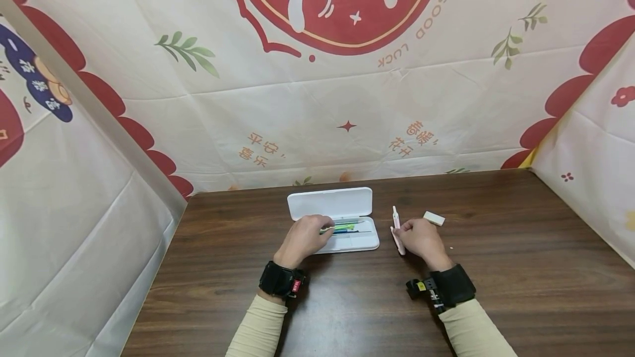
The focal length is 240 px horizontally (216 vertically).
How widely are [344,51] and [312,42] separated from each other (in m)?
0.058

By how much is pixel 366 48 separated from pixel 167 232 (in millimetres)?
698

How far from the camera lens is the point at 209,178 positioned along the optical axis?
0.688 meters

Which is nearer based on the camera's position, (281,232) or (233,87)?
(233,87)

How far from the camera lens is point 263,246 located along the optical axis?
1.907 ft

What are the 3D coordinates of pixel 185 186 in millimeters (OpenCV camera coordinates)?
(-379, 28, 730)

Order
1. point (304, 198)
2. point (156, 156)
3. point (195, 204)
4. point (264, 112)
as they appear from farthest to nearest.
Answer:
point (195, 204)
point (156, 156)
point (304, 198)
point (264, 112)

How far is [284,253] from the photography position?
0.433m

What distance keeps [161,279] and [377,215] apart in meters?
0.542

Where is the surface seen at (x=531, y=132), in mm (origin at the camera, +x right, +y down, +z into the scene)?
(552, -126, 584)

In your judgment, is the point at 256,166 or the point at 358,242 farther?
the point at 256,166

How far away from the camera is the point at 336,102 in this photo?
1.609 ft

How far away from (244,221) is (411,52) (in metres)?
0.565

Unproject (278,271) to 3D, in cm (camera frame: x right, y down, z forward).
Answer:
(-5.3, 18.2, 41.6)

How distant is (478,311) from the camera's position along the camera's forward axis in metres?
0.354

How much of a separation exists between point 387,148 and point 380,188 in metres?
0.139

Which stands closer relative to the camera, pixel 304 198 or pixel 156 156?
pixel 304 198

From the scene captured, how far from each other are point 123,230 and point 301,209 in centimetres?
38.5

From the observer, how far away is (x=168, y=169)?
0.661 metres

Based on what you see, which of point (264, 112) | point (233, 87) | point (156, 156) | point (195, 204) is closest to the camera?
point (233, 87)

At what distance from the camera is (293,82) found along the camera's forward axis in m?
0.452

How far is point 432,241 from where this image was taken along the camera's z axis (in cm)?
43.2

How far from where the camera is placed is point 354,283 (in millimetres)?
493
